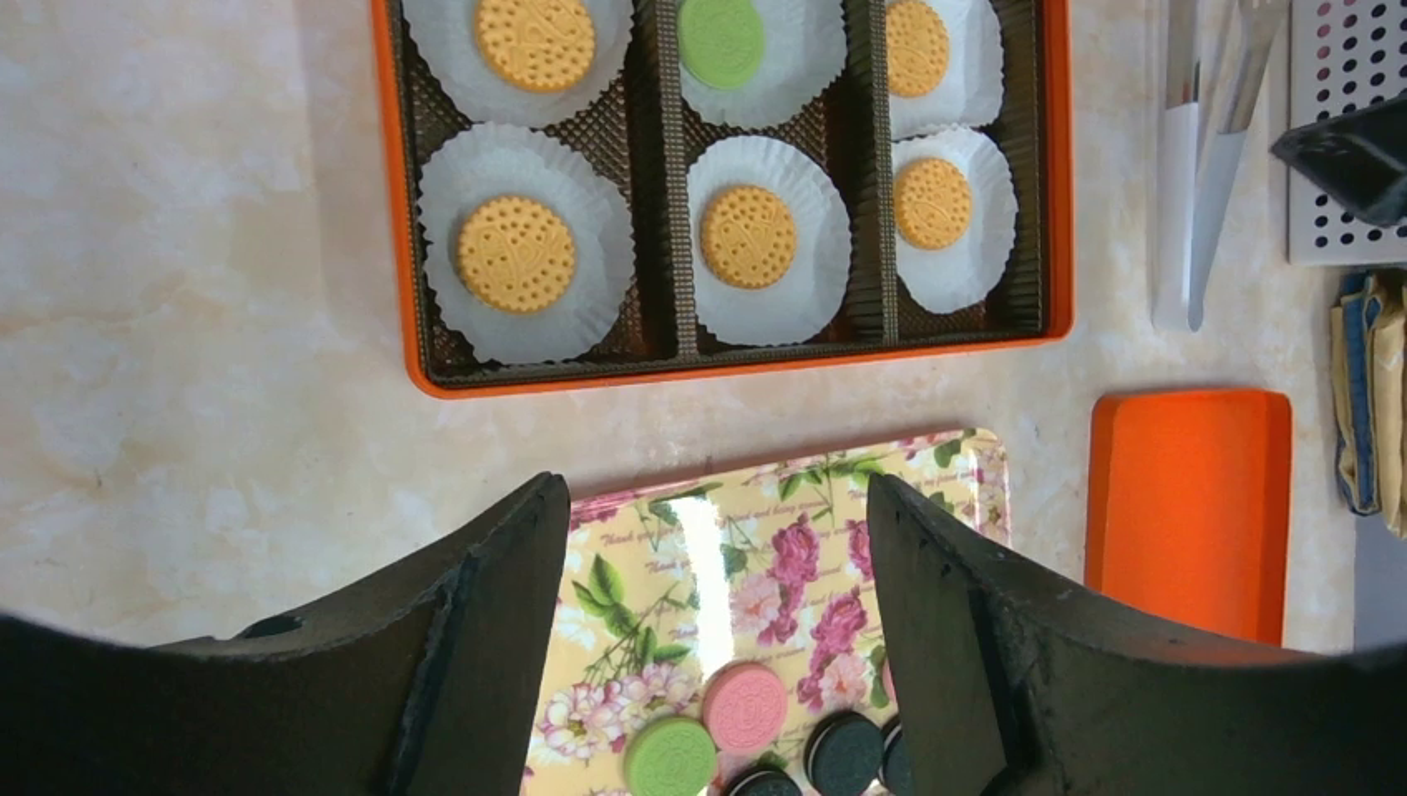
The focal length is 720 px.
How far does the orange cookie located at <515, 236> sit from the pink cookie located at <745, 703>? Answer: 0.247 m.
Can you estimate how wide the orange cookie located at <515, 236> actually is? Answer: 0.047 m.
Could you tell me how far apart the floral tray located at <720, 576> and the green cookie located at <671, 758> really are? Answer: 0.088 m.
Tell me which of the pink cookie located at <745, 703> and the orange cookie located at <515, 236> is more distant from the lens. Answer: The pink cookie.
